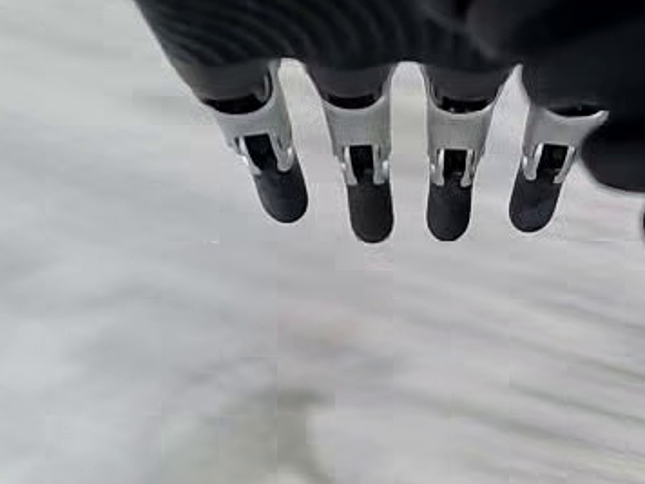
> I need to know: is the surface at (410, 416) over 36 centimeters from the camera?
Yes.
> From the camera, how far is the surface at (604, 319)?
Around 51.5 centimeters.
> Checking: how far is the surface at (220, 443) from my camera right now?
Around 48.3 centimeters.
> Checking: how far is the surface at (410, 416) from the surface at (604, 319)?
Around 21.2 centimeters.
